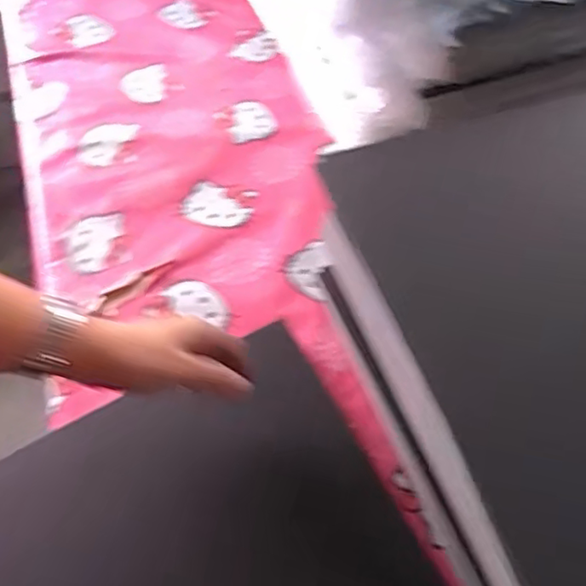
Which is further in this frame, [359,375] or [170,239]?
[170,239]

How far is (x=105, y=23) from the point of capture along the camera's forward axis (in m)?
0.90

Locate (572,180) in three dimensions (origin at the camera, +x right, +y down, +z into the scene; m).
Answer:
(0.424, -0.171, 0.894)

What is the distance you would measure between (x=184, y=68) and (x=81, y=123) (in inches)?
6.49

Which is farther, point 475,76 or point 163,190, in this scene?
point 163,190

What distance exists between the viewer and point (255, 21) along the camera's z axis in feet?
2.96

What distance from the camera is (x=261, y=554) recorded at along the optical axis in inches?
22.37

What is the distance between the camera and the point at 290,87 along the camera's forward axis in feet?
2.73

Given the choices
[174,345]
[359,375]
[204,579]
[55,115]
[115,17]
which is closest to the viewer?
[174,345]

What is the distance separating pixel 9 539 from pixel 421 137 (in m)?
0.68

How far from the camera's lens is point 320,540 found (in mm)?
570

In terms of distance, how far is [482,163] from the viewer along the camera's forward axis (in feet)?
2.82

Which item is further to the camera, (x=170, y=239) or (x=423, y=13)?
(x=170, y=239)

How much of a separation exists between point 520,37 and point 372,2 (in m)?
0.17

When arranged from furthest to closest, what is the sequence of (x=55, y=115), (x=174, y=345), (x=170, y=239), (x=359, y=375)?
(x=55, y=115)
(x=170, y=239)
(x=359, y=375)
(x=174, y=345)

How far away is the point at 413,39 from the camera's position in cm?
60.4

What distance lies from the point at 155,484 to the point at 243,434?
8.6cm

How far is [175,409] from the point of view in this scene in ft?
1.91

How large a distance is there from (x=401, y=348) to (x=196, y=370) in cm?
18.7

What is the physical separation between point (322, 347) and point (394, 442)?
0.12 metres

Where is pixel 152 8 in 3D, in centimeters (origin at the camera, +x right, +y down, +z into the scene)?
(-21.8, -44.3, 92.0)

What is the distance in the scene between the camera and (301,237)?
28.38 inches

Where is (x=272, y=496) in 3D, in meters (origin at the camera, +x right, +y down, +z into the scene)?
(-0.017, 0.179, 0.579)
